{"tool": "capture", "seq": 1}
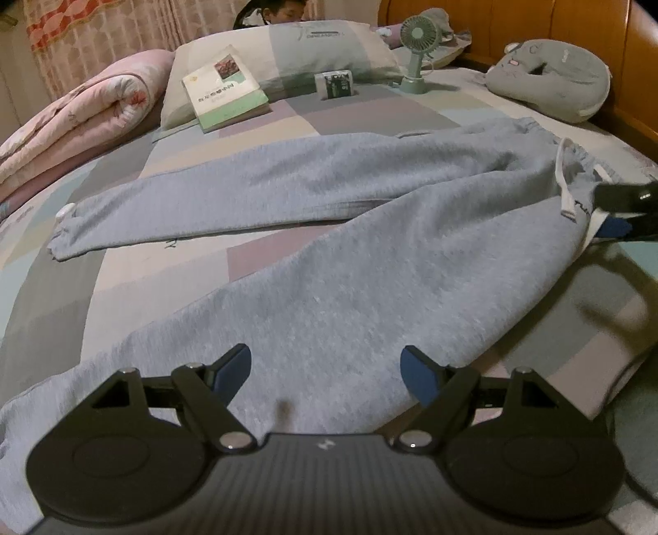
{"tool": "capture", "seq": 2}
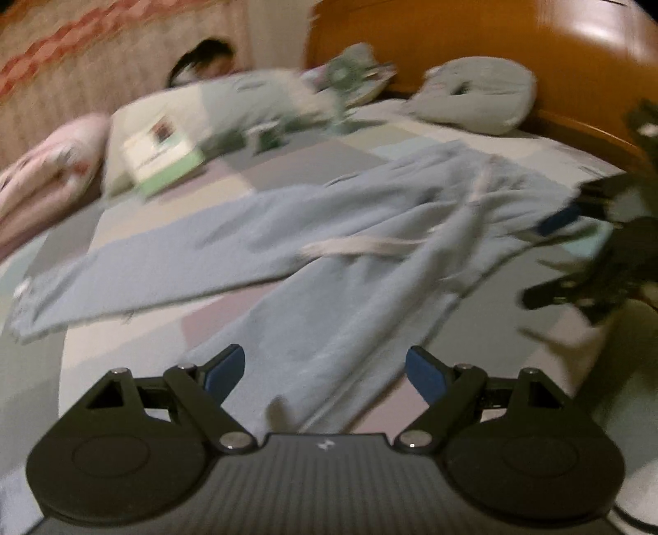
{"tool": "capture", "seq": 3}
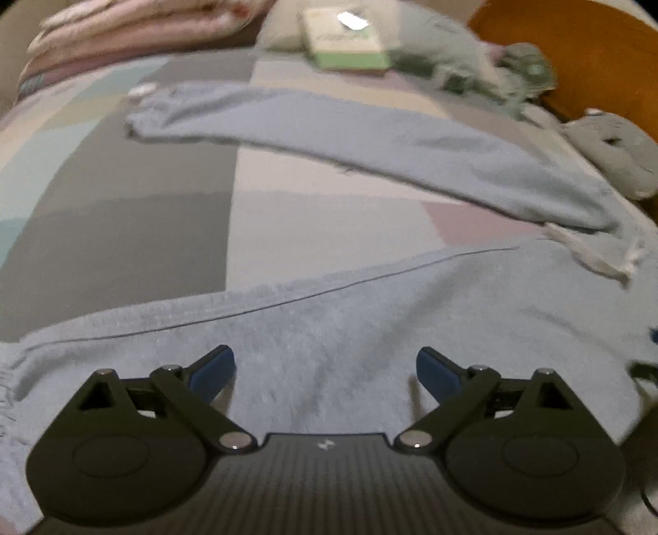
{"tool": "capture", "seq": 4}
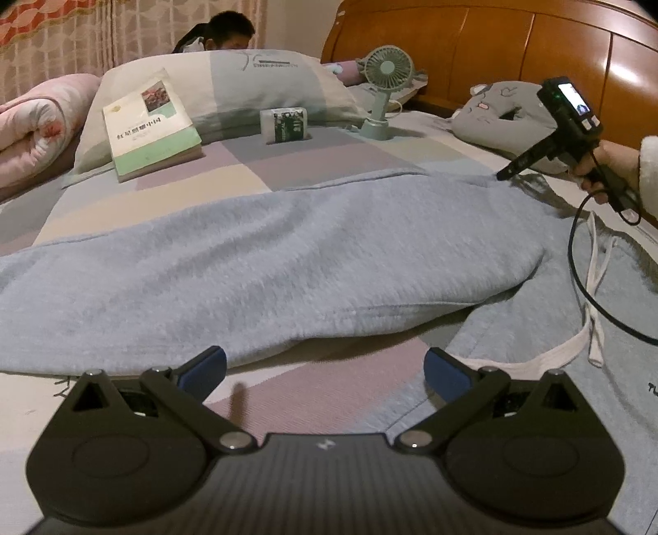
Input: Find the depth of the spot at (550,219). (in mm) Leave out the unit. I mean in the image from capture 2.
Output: 240
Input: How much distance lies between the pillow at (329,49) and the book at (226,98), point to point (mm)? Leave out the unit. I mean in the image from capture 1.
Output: 305
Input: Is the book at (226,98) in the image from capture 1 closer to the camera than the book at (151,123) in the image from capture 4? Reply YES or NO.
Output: NO.
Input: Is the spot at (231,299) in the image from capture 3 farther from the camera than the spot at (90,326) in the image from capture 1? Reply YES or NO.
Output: NO.
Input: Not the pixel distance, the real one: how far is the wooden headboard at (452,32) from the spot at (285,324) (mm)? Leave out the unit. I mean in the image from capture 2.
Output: 1053
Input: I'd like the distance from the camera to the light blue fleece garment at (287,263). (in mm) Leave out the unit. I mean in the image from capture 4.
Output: 242
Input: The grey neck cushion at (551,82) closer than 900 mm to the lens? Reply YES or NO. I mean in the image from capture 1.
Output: YES.
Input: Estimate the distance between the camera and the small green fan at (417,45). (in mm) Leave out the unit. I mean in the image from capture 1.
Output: 549
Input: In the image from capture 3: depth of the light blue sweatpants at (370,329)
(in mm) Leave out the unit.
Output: 181
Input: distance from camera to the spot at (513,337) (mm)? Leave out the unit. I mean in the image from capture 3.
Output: 190
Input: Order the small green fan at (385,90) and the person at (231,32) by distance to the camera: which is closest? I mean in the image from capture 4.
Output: small green fan
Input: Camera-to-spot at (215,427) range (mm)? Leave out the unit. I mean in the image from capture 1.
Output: 62
